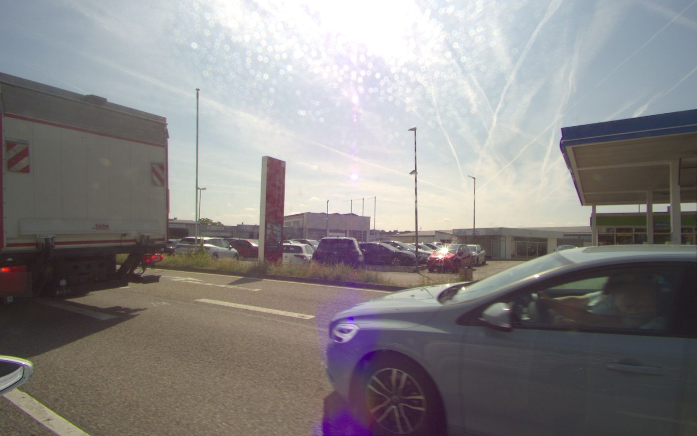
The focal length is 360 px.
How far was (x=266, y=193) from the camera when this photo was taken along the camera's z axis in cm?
1367

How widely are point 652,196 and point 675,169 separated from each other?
877cm

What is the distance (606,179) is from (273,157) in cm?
1764

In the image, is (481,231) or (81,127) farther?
(481,231)

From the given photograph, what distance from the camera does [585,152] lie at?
14.1 metres

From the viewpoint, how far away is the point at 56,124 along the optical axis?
5.58 m

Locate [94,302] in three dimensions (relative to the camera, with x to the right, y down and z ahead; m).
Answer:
(-5.15, 1.52, 7.20)

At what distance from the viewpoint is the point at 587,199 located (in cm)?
2699

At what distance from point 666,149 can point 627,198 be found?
14.8m

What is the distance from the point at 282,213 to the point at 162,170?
7406 mm

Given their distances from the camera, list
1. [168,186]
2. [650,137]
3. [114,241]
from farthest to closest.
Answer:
[650,137] → [168,186] → [114,241]

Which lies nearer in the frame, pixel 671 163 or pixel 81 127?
pixel 81 127

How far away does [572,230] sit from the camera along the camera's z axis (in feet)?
201

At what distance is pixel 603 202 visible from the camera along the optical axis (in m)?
27.9

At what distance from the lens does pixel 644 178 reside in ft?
61.3

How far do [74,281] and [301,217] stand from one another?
211 feet

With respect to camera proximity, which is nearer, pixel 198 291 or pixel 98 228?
pixel 98 228

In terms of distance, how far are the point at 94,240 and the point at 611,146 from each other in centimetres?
1602

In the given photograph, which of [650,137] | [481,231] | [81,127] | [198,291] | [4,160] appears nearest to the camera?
[4,160]

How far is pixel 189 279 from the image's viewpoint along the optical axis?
1086cm

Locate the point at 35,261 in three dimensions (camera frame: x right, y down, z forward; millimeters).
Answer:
(-5636, 641, 6411)

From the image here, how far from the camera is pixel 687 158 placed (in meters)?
14.6

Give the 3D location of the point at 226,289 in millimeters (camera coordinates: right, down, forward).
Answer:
(-3122, 1580, 9083)
